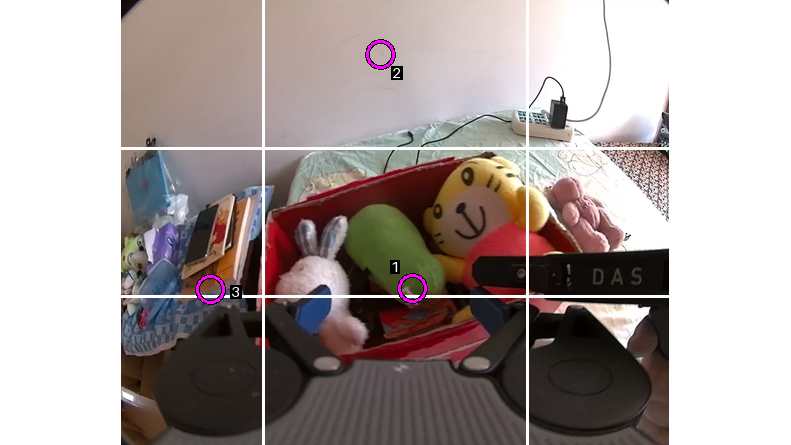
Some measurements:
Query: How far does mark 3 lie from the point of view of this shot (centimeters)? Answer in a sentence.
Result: The camera is 37.5 centimeters from mark 3.
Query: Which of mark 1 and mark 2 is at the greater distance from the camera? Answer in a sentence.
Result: Mark 2 sits farther back.
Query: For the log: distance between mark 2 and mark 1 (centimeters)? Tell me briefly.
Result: Somewhere around 53.9 centimeters.
